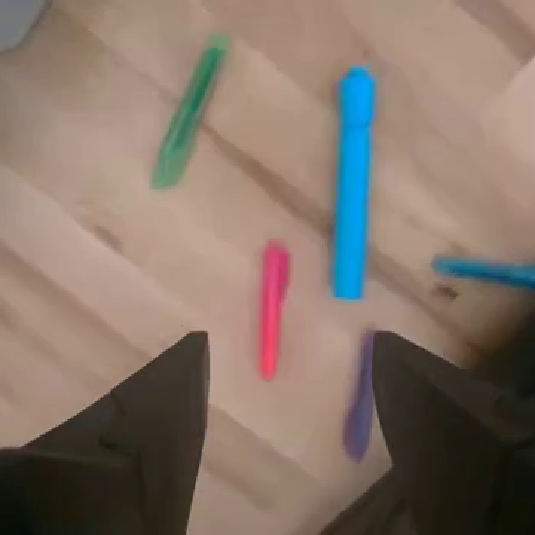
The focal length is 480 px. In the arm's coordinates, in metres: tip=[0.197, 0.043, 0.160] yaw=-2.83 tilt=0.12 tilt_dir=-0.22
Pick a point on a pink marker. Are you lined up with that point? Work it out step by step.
Pink marker: pixel (274, 254)
Spot straight below the gripper: (301, 214)
Error right in the image ≈ -0.015 m
Error up in the image ≈ -0.024 m
Image right, in the arm's axes = (cos(yaw), sin(yaw)) = (cos(-2.83), sin(-2.83)) = (-0.952, -0.307)
Image up, in the arm's axes = (-sin(yaw), cos(yaw)) = (0.307, -0.952)
Move = error right × image right + error up × image up = -0.015 × (-0.952, -0.307) + (-0.024) × (0.307, -0.952) = (0.007, 0.027) m
Goal = tip + move = (0.197, 0.043) + (0.007, 0.027) = (0.204, 0.070) m
Distance to move = √(0.007² + 0.027²) = 0.028 m
Lined up (within 0.02 m)? 0.028 ≥ 0.02, so no
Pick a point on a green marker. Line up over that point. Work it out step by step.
Green marker: pixel (185, 124)
Spot straight below the gripper: (301, 214)
Error right in the image ≈ -0.065 m
Error up in the image ≈ 0.049 m
Image right, in the arm's axes = (cos(yaw), sin(yaw)) = (cos(-2.83), sin(-2.83)) = (-0.952, -0.307)
Image up, in the arm's axes = (-sin(yaw), cos(yaw)) = (0.307, -0.952)
Move = error right × image right + error up × image up = -0.065 × (-0.952, -0.307) + 0.049 × (0.307, -0.952) = (0.077, -0.027) m
Goal = tip + move = (0.197, 0.043) + (0.077, -0.027) = (0.274, 0.016) m
Distance to move = √(0.077² + (-0.027)²) = 0.082 m
Lined up before the move (within 0.02 m)? 0.082 ≥ 0.02, so no
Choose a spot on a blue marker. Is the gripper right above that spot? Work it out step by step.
Blue marker: pixel (357, 89)
Spot straight below the gripper: (301, 214)
Error right in the image ≈ 0.026 m
Error up in the image ≈ 0.066 m
Image right, in the arm's axes = (cos(yaw), sin(yaw)) = (cos(-2.83), sin(-2.83)) = (-0.952, -0.307)
Image up, in the arm's axes = (-sin(yaw), cos(yaw)) = (0.307, -0.952)
Move = error right × image right + error up × image up = 0.026 × (-0.952, -0.307) + 0.066 × (0.307, -0.952) = (-0.004, -0.071) m
Goal = tip + move = (0.197, 0.043) + (-0.004, -0.071) = (0.193, -0.028) m
Distance to move = √((-0.004)² + (-0.071)²) = 0.071 m
Lined up (within 0.02 m)? 0.071 ≥ 0.02, so no
